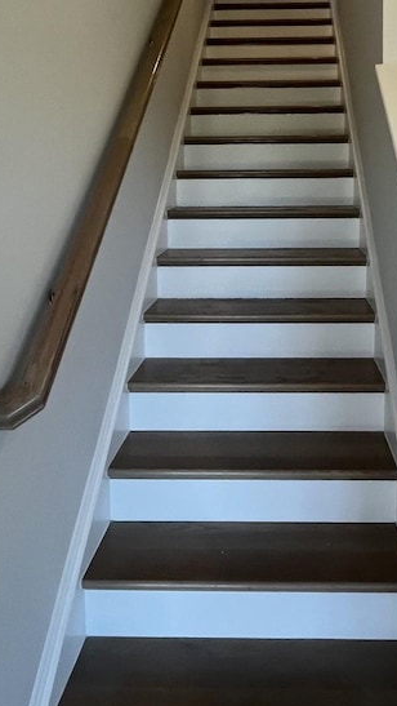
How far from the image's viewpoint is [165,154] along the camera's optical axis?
295 centimetres

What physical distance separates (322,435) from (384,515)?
0.29 meters

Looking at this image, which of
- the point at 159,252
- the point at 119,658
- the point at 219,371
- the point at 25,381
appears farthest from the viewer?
the point at 159,252

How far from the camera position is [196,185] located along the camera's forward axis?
3.06 m

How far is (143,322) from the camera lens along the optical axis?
2.50 metres

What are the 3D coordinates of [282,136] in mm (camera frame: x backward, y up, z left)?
(-3178, 961, -371)

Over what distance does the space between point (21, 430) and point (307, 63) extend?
283 centimetres

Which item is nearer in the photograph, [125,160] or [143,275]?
[125,160]

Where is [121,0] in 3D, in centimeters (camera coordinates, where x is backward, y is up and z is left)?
(-220, 109, 25)

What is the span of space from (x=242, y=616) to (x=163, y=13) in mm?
1972

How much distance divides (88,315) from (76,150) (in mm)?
420

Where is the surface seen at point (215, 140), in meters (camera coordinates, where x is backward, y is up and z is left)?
(-3.22, 0.95, -0.07)

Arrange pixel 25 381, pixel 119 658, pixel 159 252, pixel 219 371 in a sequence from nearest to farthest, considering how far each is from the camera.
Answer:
pixel 25 381 → pixel 119 658 → pixel 219 371 → pixel 159 252

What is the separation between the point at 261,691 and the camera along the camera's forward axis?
5.85ft

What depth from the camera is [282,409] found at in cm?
228

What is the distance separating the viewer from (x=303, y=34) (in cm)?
395

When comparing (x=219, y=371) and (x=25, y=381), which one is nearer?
(x=25, y=381)

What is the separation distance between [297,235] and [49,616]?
1644 millimetres

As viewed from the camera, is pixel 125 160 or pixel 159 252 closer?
pixel 125 160

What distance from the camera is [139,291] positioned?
8.27 ft

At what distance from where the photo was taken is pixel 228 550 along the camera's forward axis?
1997 mm

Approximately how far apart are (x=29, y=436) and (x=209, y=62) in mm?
2780

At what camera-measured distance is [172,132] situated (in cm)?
309
